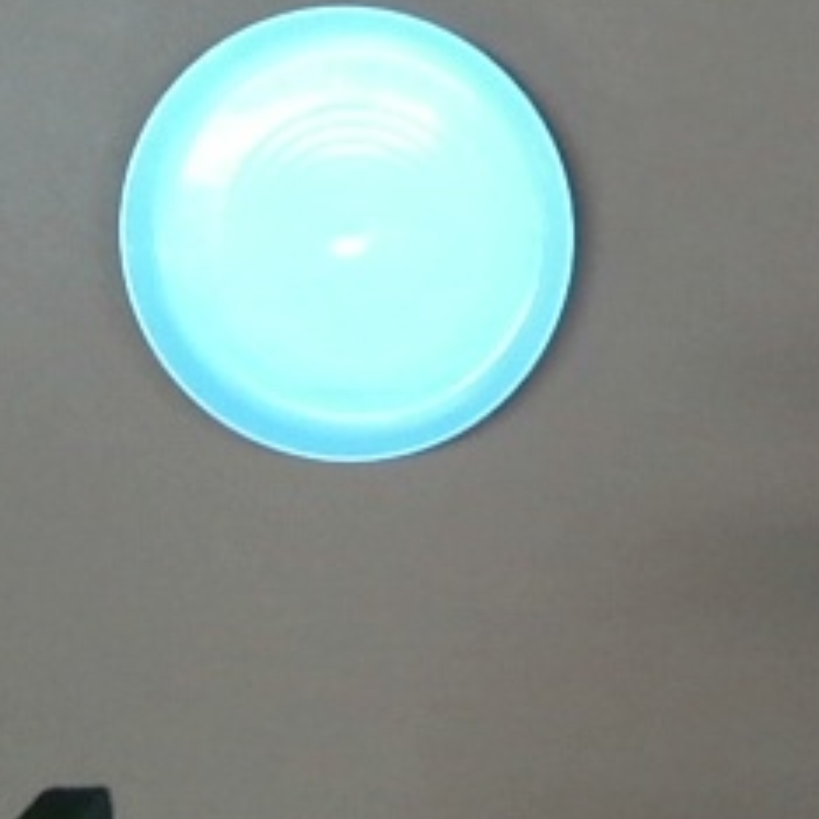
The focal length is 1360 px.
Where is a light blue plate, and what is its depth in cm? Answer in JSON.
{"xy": [344, 194], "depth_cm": 56.5}
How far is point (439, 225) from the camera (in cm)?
56.6
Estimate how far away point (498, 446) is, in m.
0.583
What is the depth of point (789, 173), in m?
0.572
